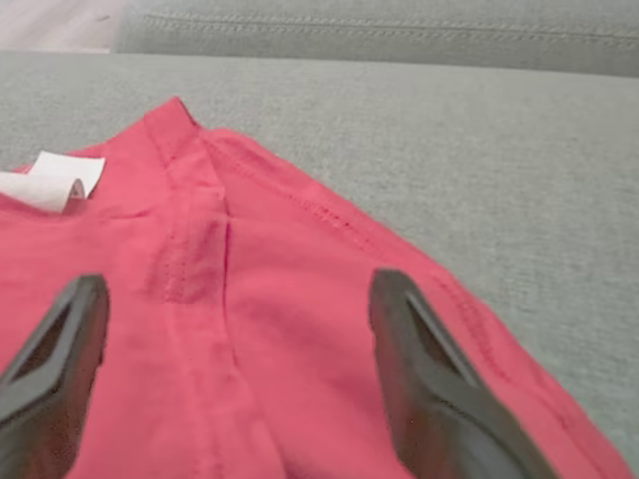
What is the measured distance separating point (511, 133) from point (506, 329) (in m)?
0.12

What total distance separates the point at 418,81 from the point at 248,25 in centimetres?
21.0

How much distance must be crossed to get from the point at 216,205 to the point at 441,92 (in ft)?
0.49

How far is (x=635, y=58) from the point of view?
452 millimetres

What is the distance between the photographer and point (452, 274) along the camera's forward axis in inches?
7.48

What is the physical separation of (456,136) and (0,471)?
230 mm

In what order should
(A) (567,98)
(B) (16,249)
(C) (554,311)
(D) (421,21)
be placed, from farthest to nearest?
(D) (421,21) > (A) (567,98) > (C) (554,311) > (B) (16,249)

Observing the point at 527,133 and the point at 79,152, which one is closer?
the point at 79,152

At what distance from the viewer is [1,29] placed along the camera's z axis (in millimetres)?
1339

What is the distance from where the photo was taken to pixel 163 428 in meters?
0.14

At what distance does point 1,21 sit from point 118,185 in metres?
1.41

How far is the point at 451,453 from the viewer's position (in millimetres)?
78

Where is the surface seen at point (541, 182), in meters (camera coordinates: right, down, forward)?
(0.078, -0.020, 0.242)

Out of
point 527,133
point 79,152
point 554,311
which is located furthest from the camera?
point 527,133

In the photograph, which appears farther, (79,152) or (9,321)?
(79,152)

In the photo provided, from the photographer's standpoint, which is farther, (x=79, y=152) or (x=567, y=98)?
(x=567, y=98)

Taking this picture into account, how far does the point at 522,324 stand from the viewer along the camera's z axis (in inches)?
7.32

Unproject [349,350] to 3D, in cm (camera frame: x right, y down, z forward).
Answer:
(0.7, 2.8, 16.2)

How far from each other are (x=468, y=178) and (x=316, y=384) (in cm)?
11.5

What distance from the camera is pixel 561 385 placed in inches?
6.71

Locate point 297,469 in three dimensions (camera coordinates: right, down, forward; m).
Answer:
(-0.005, 0.049, 0.137)

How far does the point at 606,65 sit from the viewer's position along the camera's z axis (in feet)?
1.49

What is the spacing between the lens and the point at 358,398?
0.513 feet
